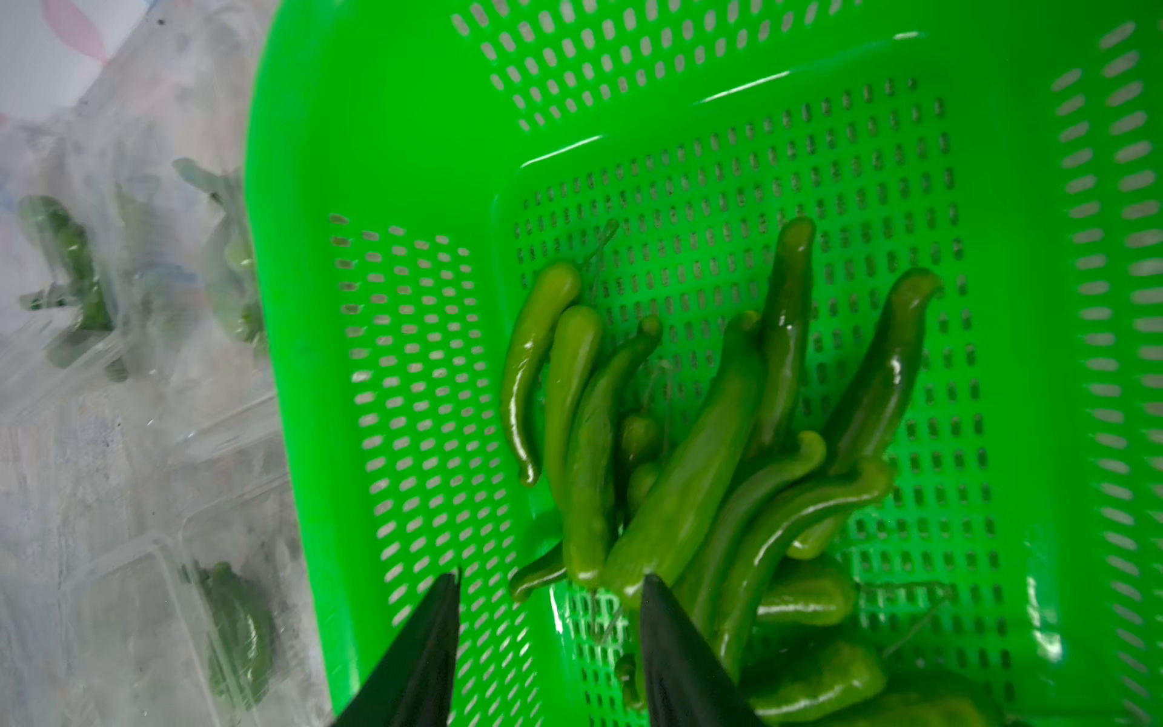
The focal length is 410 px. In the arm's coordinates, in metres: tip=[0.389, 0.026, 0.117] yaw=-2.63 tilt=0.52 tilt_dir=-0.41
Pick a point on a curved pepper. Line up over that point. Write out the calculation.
Curved pepper: pixel (696, 589)
Where the gripper would land: (615, 503)
Offset right in the image ≈ 0.029 m
Offset up in the image ≈ -0.018 m
Image right, in the arm's axes = (cos(yaw), sin(yaw)) = (cos(-2.63), sin(-2.63)) = (-0.872, -0.490)
Image up, in the arm's axes = (-sin(yaw), cos(yaw)) = (0.490, -0.872)
Move = offset right · image right + offset up · image up = 0.029 · (-0.872, -0.490) + (-0.018) · (0.490, -0.872) = (-0.034, 0.001) m
Goal = tip + move = (0.389, 0.026) + (-0.034, 0.001) = (0.355, 0.027) m
Distance to move = √((-0.034)² + 0.001²) = 0.034 m
Lined up already (within 0.02 m)? 0.034 ≥ 0.02, so no
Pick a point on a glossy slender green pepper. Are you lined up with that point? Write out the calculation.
Glossy slender green pepper: pixel (587, 521)
Where the gripper would land: (615, 503)
Offset right in the image ≈ -0.009 m
Offset up in the image ≈ -0.004 m
Image right, in the arm's axes = (cos(yaw), sin(yaw)) = (cos(-2.63), sin(-2.63)) = (-0.872, -0.490)
Image up, in the arm's axes = (-sin(yaw), cos(yaw)) = (0.490, -0.872)
Move = offset right · image right + offset up · image up = -0.009 · (-0.872, -0.490) + (-0.004) · (0.490, -0.872) = (0.006, 0.008) m
Goal = tip + move = (0.389, 0.026) + (0.006, 0.008) = (0.395, 0.034) m
Distance to move = √(0.006² + 0.008²) = 0.010 m
Lined up (within 0.02 m)? 0.010 < 0.02, so yes
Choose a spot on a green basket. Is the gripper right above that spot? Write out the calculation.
Green basket: pixel (458, 132)
Where the gripper would land: (615, 503)
Offset right in the image ≈ -0.065 m
Offset up in the image ≈ 0.133 m
Image right, in the arm's axes = (cos(yaw), sin(yaw)) = (cos(-2.63), sin(-2.63)) = (-0.872, -0.490)
Image up, in the arm's axes = (-sin(yaw), cos(yaw)) = (0.490, -0.872)
Move = offset right · image right + offset up · image up = -0.065 · (-0.872, -0.490) + 0.133 · (0.490, -0.872) = (0.122, -0.084) m
Goal = tip + move = (0.389, 0.026) + (0.122, -0.084) = (0.511, -0.058) m
Distance to move = √(0.122² + (-0.084)²) = 0.148 m
Lined up (within 0.02 m)? 0.148 ≥ 0.02, so no
